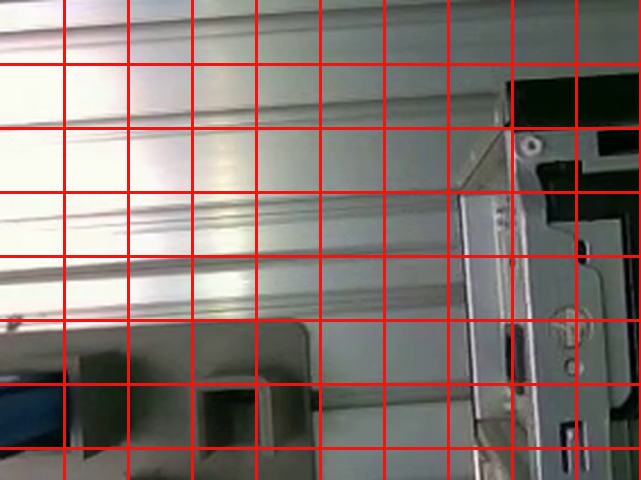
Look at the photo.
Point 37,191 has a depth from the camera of 38.9 cm.
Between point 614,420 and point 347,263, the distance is 18.9 cm.
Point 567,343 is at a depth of 19.6 cm.
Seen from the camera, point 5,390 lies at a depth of 29.9 cm.
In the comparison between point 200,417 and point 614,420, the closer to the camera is point 614,420.
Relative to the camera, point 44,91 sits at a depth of 39.1 cm.
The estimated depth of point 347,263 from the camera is 37.6 cm.
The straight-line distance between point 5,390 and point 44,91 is 14.5 cm.
